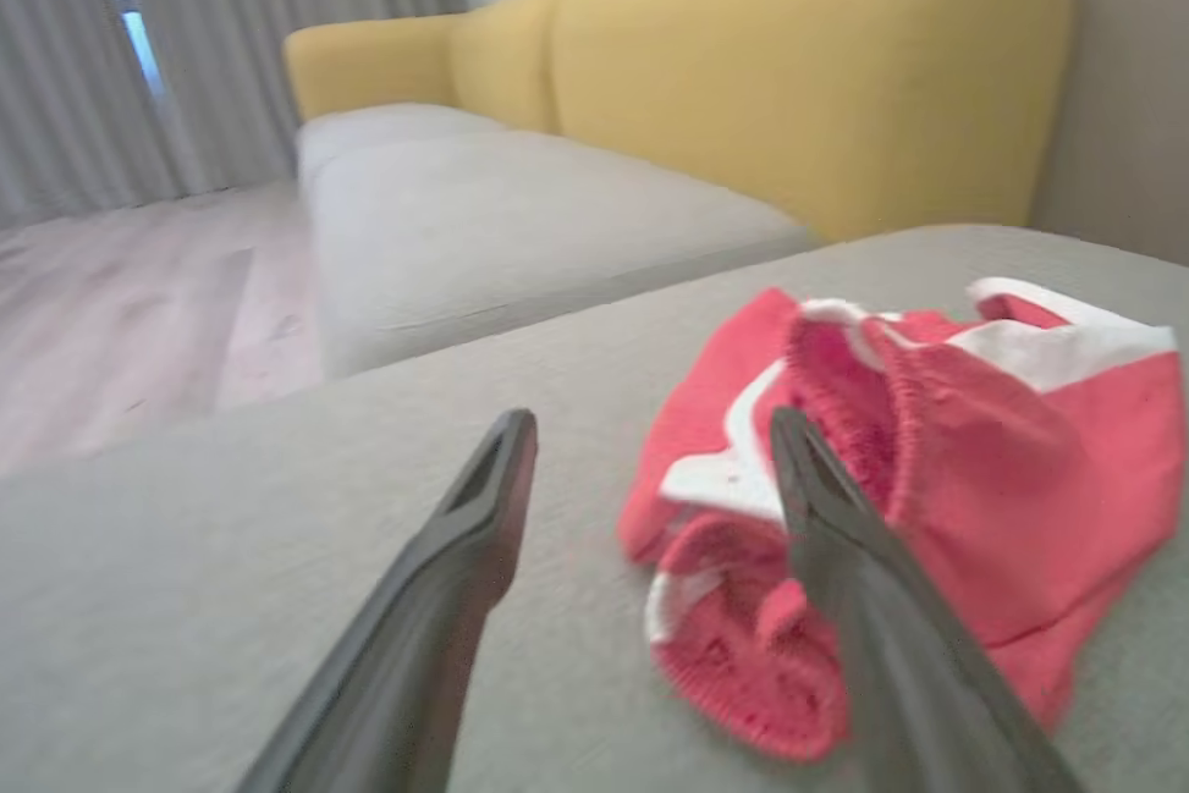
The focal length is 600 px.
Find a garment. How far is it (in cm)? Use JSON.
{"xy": [1000, 418], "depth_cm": 17.3}
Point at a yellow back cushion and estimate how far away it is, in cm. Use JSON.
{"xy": [815, 61], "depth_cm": 71.1}
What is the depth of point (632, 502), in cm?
20.3
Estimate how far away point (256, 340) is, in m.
1.35
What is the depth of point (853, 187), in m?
0.72
